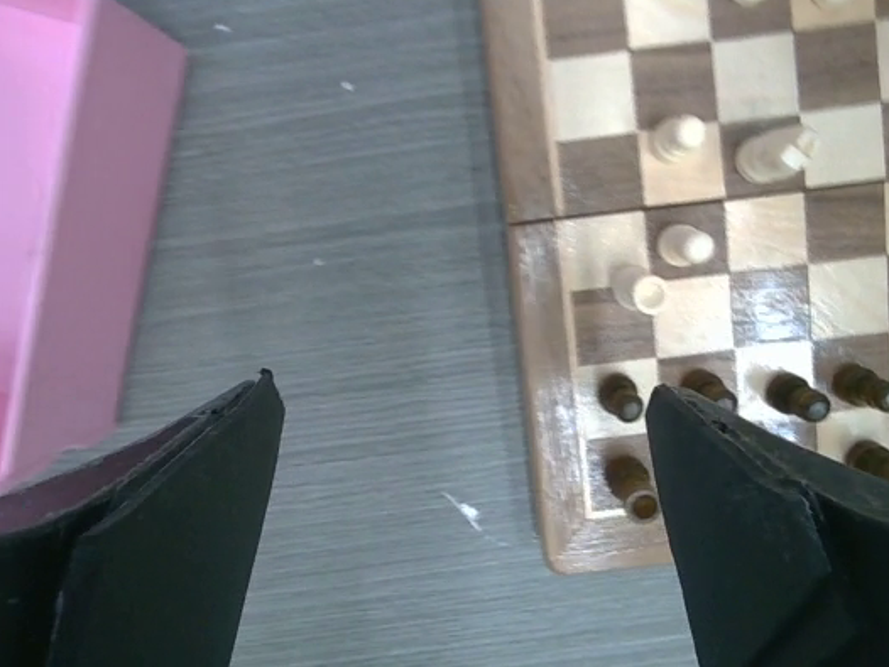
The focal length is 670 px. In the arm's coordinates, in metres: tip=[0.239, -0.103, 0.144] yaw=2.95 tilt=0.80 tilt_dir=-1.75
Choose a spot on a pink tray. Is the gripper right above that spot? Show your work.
Pink tray: pixel (100, 124)
Where the gripper would land: (474, 340)
Gap right in the picture ≈ -0.123 m
Gap up in the picture ≈ 0.077 m
Picture right, in the arm's axes = (cos(yaw), sin(yaw)) = (cos(2.95), sin(2.95)) = (-0.982, 0.190)
Picture up, in the arm's axes = (-sin(yaw), cos(yaw)) = (-0.190, -0.982)
Move = gap right × picture right + gap up × picture up = -0.123 × (-0.982, 0.190) + 0.077 × (-0.190, -0.982) = (0.106, -0.099) m
Goal = tip + move = (0.239, -0.103) + (0.106, -0.099) = (0.345, -0.202) m
Distance to move = √(0.106² + (-0.099)²) = 0.145 m
Lined up (within 0.02 m)? 0.145 ≥ 0.02, so no
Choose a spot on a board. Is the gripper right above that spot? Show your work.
Board: pixel (871, 259)
Where the gripper would land: (474, 340)
Gap right in the picture ≈ 0.152 m
Gap up in the picture ≈ 0.035 m
Picture right, in the arm's axes = (cos(yaw), sin(yaw)) = (cos(2.95), sin(2.95)) = (-0.982, 0.190)
Picture up, in the arm's axes = (-sin(yaw), cos(yaw)) = (-0.190, -0.982)
Move = gap right × picture right + gap up × picture up = 0.152 × (-0.982, 0.190) + 0.035 × (-0.190, -0.982) = (-0.156, -0.005) m
Goal = tip + move = (0.239, -0.103) + (-0.156, -0.005) = (0.083, -0.108) m
Distance to move = √((-0.156)² + (-0.005)²) = 0.156 m
Lined up (within 0.02 m)? 0.156 ≥ 0.02, so no
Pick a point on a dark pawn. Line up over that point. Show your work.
Dark pawn: pixel (791, 395)
Where the gripper would land: (474, 340)
Gap right in the picture ≈ 0.118 m
Gap up in the picture ≈ -0.017 m
Picture right, in the arm's axes = (cos(yaw), sin(yaw)) = (cos(2.95), sin(2.95)) = (-0.982, 0.190)
Picture up, in the arm's axes = (-sin(yaw), cos(yaw)) = (-0.190, -0.982)
Move = gap right × picture right + gap up × picture up = 0.118 × (-0.982, 0.190) + (-0.017) × (-0.190, -0.982) = (-0.113, 0.039) m
Goal = tip + move = (0.239, -0.103) + (-0.113, 0.039) = (0.126, -0.064) m
Distance to move = √((-0.113)² + 0.039²) = 0.120 m
Lined up before moving (within 0.02 m)? 0.120 ≥ 0.02, so no
